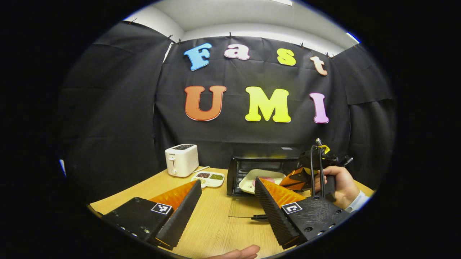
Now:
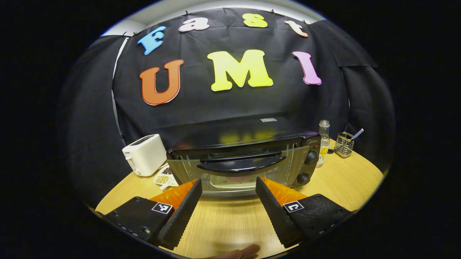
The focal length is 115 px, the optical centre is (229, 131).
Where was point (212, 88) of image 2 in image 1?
[246, 118]
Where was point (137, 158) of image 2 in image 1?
[181, 161]
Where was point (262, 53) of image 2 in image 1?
[287, 93]
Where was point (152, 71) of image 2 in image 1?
[197, 89]
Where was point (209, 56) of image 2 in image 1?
[247, 89]
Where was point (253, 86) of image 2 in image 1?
[276, 121]
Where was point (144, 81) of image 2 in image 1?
[189, 96]
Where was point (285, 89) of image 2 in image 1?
[299, 126]
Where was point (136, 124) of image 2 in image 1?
[172, 132]
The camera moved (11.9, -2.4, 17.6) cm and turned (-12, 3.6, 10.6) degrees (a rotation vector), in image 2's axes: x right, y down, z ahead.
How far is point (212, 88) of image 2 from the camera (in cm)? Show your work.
Same point in image 1: (246, 118)
Lens distortion: too large to triangulate
Estimated depth ≈ 55.9 cm
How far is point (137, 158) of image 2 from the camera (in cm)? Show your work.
Same point in image 1: (181, 161)
Lens distortion: too large to triangulate
Estimated depth ≈ 33.5 cm
